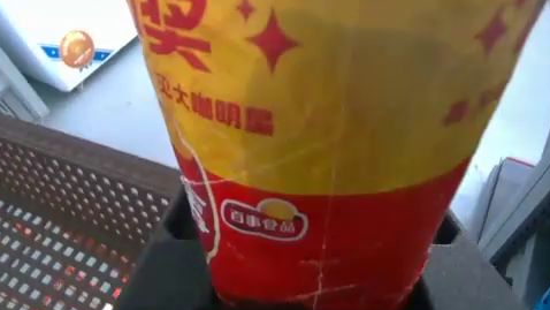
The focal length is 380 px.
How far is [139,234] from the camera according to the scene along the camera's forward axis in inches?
10.58

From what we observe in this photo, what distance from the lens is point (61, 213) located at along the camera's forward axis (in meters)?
0.290

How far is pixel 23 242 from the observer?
28.8cm

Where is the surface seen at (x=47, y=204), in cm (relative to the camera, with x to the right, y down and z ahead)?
(-18.0, 3.9, 29.1)

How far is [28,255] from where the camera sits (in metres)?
0.282

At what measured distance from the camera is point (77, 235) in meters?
0.288

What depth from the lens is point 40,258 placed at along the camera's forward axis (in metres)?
0.280

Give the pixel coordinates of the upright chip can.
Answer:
(325, 108)

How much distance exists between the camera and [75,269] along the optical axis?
0.275m

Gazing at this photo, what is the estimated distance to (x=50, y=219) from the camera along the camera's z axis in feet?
0.973
